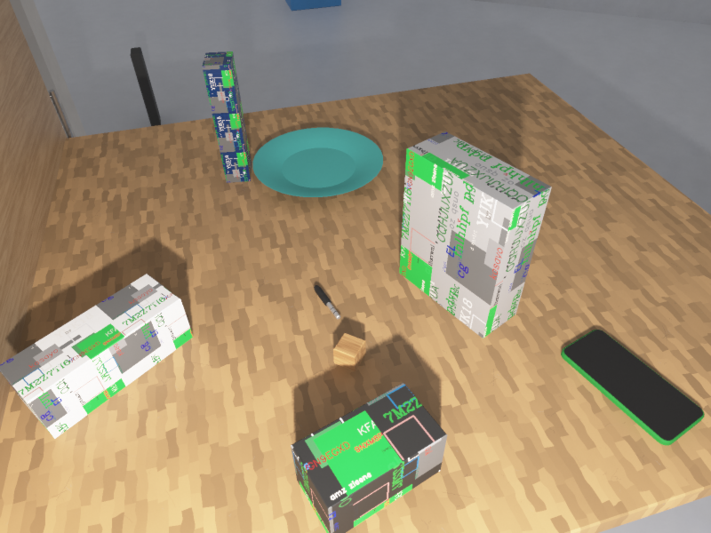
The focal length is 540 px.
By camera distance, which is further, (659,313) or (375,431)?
(659,313)

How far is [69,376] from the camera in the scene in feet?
1.831

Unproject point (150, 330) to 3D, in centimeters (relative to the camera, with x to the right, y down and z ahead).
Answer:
(-23.6, 7.3, 61.9)

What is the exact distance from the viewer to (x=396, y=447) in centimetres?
49.1

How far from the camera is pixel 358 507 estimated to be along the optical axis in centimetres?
48.5

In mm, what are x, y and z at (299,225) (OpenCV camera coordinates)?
(-89, -65, 848)

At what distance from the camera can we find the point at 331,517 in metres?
0.465

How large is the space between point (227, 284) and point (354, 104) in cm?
57.6

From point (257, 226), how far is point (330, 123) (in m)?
0.347

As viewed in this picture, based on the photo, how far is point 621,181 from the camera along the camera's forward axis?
925mm

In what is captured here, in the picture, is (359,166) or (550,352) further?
(359,166)

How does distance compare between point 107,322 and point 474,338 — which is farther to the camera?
point 474,338

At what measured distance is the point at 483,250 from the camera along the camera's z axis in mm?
599

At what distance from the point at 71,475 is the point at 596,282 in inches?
26.89

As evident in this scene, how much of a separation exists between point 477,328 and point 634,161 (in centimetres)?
53.5

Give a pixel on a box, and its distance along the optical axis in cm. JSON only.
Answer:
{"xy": [368, 458], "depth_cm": 48.3}

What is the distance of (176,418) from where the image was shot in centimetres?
59.6

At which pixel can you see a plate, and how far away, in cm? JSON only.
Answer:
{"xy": [317, 162], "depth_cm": 97.6}

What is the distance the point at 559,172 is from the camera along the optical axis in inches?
37.32
